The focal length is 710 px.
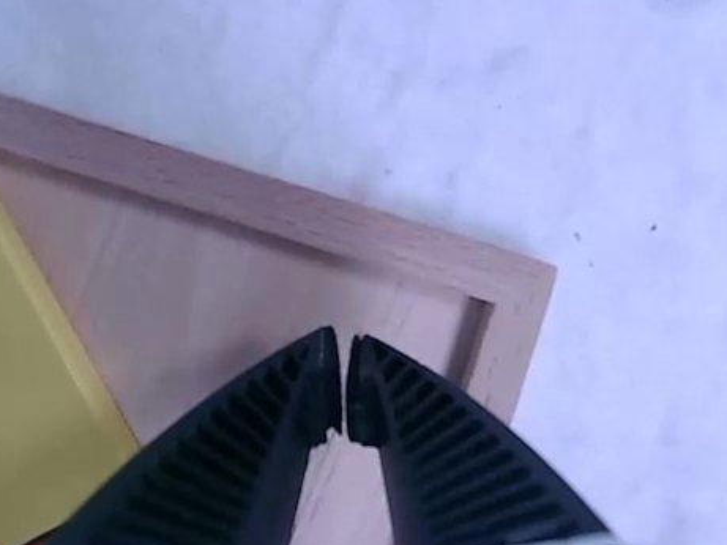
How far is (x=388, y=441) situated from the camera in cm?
10.2

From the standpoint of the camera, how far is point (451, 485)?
3.51 inches

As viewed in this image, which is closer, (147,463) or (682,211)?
(147,463)

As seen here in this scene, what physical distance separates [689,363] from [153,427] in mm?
108

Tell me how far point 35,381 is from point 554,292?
4.01 inches

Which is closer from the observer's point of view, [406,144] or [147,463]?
[147,463]

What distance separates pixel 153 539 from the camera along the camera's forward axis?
0.084 metres

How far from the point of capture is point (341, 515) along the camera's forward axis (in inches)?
5.63

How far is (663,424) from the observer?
0.143 meters

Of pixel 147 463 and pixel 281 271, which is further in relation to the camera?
pixel 281 271

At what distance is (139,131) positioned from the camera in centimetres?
13.9

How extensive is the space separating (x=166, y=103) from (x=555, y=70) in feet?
0.251

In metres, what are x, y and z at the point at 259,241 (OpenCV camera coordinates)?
(-0.020, -0.006, 0.139)

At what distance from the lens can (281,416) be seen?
4.20 inches

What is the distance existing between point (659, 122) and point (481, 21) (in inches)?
1.61

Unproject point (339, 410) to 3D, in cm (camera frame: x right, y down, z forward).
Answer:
(-0.4, 2.5, 12.9)

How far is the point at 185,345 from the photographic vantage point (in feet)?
0.461
